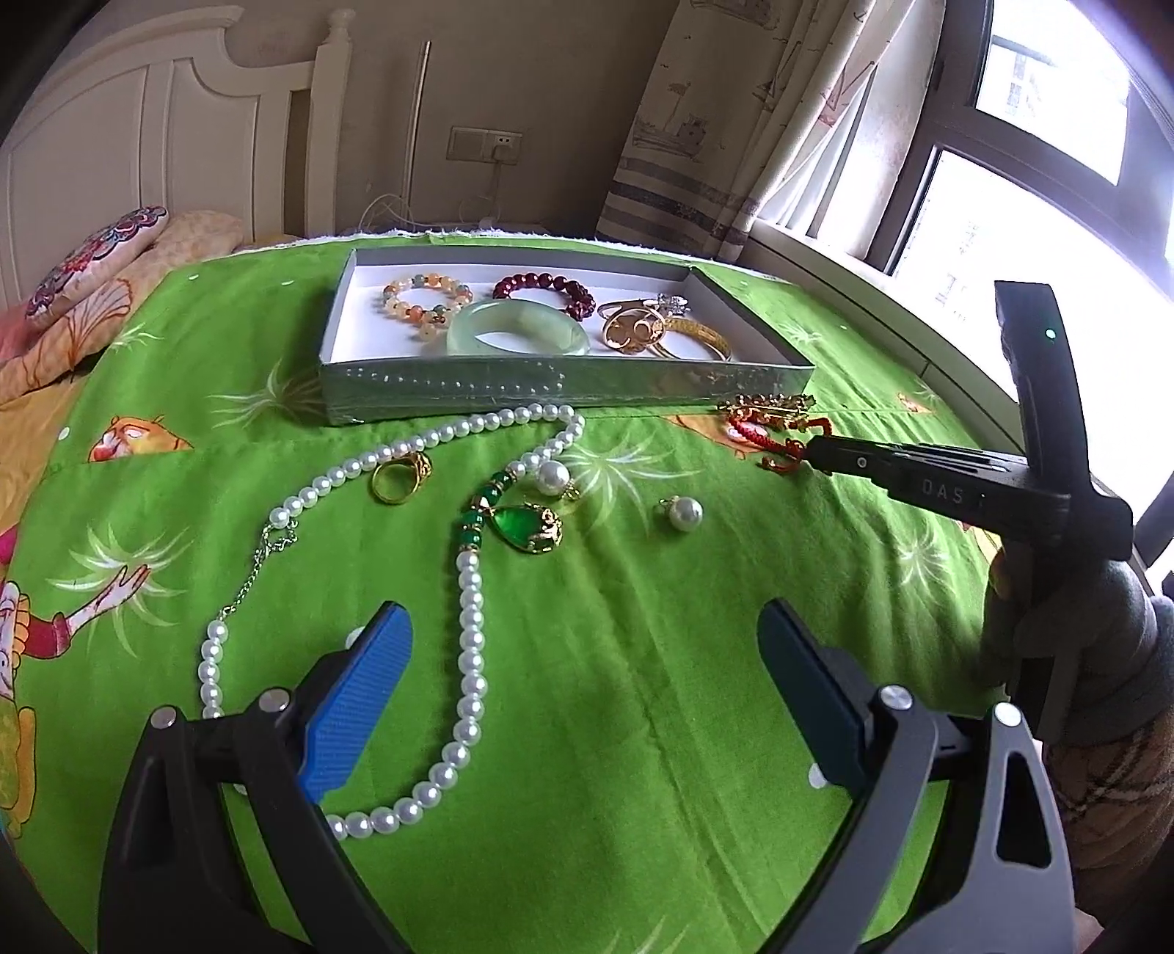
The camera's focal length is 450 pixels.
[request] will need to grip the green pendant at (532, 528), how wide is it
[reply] Probably around 2.3 cm.
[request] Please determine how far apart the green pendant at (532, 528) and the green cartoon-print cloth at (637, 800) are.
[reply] Somewhere around 9.8 cm.
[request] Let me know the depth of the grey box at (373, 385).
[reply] Roughly 17.2 cm.
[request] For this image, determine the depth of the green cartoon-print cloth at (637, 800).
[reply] 10.5 cm.
